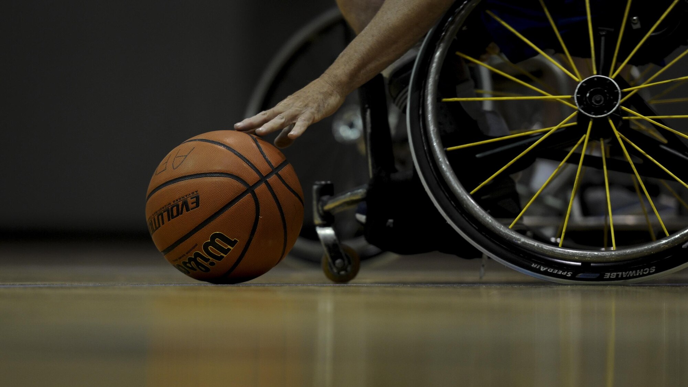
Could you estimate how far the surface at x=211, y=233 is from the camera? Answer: 1.52 meters
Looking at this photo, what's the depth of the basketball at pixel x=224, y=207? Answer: 1.52 meters
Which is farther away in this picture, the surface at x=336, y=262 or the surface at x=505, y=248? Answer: the surface at x=336, y=262
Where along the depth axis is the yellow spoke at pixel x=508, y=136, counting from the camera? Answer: 1.55 meters
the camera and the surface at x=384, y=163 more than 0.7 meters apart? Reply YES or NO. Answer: YES
